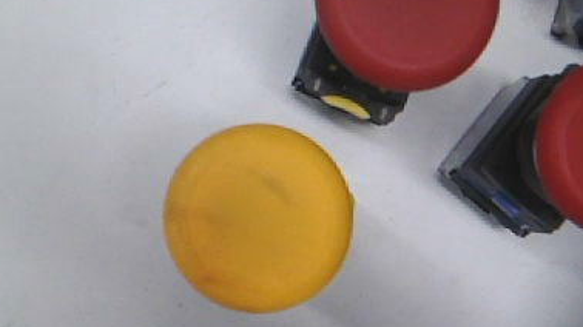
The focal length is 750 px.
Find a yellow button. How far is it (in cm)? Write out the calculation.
Pixel: (258, 207)
Edge pixels: (164, 218), (352, 218)
Size in the image = 352 - 164 = 188 px
True size: about 3.8 cm
Distance = focal length * true size / size in the image = 750 * 3.8 / 188 = 15.2 cm
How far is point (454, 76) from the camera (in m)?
0.158
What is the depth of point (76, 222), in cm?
21.8
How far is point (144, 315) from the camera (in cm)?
22.2
